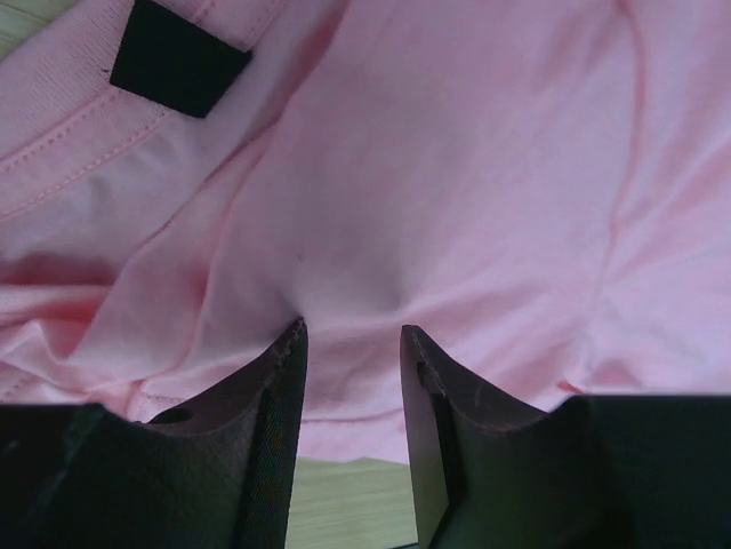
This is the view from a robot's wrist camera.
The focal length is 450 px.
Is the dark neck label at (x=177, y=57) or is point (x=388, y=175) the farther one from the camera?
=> point (x=388, y=175)
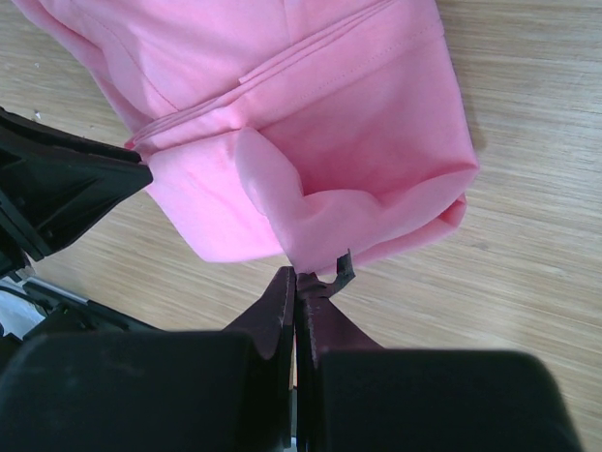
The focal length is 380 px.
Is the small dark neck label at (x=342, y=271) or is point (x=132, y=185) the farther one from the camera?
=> point (x=132, y=185)
